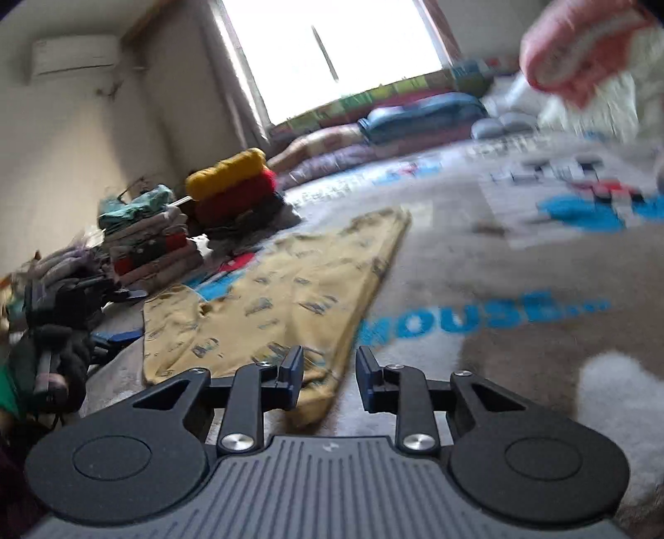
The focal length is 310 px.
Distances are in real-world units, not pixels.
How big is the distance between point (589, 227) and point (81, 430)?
13.43 inches

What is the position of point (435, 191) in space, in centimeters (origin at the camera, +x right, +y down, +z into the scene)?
(17.9, -15.0, 48.4)

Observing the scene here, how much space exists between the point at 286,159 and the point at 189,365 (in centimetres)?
145.4

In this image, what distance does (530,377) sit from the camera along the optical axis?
12.4cm

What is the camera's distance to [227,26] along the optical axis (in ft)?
4.860

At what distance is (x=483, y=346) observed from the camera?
0.156 m

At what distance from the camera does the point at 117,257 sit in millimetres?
577

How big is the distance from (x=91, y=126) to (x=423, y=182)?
2229 mm

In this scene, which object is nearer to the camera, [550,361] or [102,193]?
[550,361]

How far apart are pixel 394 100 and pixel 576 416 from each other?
5.796 ft

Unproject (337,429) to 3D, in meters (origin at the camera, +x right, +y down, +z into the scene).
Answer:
(0.005, 0.077, 0.148)

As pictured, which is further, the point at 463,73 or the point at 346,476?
the point at 463,73

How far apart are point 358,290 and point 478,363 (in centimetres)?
12.4

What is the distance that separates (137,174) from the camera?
183.2 cm

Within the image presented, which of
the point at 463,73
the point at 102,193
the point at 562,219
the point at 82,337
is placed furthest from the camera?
the point at 102,193

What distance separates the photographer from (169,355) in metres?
0.277

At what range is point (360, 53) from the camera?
150.0 cm

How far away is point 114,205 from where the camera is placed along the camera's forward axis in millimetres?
1564

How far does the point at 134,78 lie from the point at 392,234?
2.725 m

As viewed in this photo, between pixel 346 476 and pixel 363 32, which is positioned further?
pixel 363 32

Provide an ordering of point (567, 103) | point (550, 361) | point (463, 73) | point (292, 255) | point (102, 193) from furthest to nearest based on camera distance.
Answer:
1. point (102, 193)
2. point (463, 73)
3. point (567, 103)
4. point (292, 255)
5. point (550, 361)

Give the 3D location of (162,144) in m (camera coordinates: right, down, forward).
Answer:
(-1.309, -1.072, 2.021)

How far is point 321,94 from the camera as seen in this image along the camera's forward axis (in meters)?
1.687
